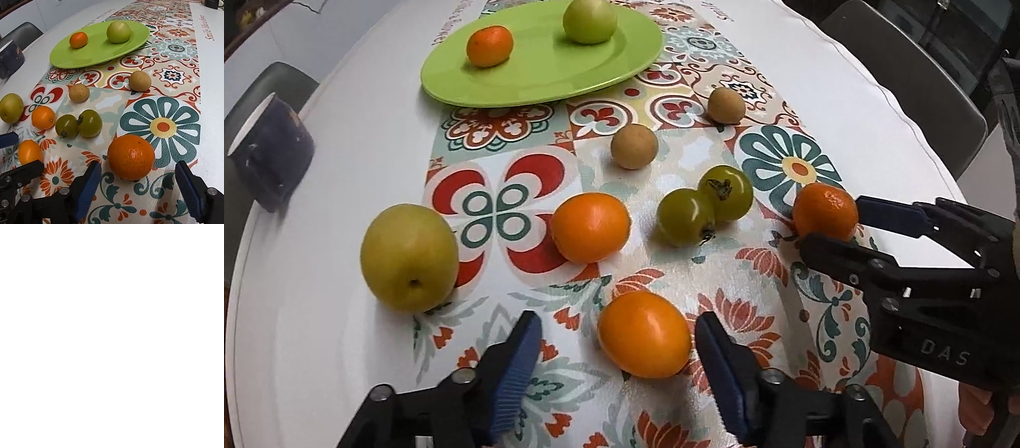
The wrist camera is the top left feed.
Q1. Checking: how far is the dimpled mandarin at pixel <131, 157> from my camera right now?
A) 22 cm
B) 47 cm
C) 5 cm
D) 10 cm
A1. D) 10 cm

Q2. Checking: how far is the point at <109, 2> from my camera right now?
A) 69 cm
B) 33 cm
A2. A) 69 cm

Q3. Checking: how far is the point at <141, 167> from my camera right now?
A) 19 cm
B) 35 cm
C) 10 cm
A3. C) 10 cm

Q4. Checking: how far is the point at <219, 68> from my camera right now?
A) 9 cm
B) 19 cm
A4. B) 19 cm

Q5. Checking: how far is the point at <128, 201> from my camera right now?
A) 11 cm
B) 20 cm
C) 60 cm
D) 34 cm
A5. A) 11 cm

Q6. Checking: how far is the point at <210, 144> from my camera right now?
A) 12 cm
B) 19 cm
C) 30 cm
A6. A) 12 cm

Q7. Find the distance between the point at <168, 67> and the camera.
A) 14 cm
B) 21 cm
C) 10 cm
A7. B) 21 cm

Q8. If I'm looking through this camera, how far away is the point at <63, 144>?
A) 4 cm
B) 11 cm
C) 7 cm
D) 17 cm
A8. D) 17 cm

